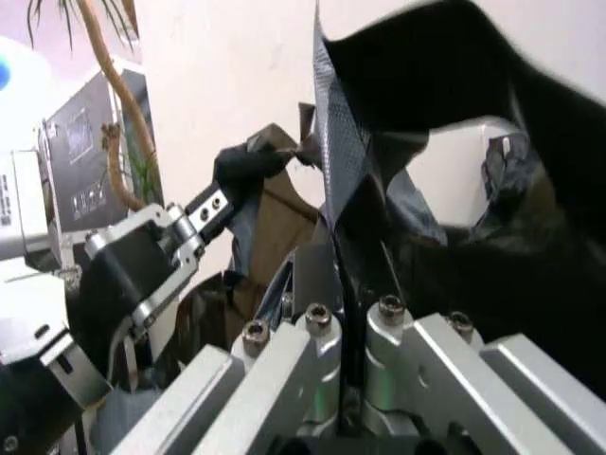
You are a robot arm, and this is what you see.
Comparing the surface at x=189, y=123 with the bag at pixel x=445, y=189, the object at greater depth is the surface at x=189, y=123.
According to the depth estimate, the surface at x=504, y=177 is 40.5 centimetres from the camera.
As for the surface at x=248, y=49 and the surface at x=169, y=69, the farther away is the surface at x=169, y=69.
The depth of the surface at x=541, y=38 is 39.9 centimetres.
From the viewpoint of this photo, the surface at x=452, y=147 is 46.6 centimetres away.
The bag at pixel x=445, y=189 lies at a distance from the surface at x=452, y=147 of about 4.8 centimetres.
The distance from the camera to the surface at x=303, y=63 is 54.6 centimetres.
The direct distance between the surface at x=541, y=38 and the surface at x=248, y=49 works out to 46.3 centimetres.
